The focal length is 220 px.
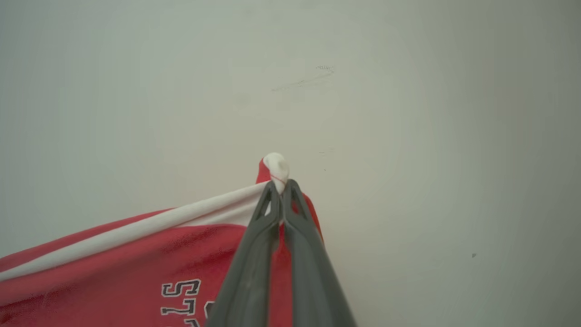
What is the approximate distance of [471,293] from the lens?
0.850 ft

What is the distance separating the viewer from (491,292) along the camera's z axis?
0.26 m

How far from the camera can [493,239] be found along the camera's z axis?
0.26 metres

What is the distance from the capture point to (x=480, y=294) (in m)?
0.26

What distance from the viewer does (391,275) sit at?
10.22 inches

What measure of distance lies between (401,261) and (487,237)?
0.352ft

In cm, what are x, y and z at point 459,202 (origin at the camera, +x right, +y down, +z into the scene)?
(19.8, 2.5, 25.5)

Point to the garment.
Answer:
[113, 267]

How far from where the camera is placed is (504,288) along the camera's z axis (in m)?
0.26

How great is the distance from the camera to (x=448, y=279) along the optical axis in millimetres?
259

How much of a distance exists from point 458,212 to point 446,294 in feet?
0.33

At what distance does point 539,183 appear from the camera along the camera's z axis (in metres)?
0.25

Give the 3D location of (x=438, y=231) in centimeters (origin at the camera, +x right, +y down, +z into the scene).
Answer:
(17.4, 6.0, 25.7)
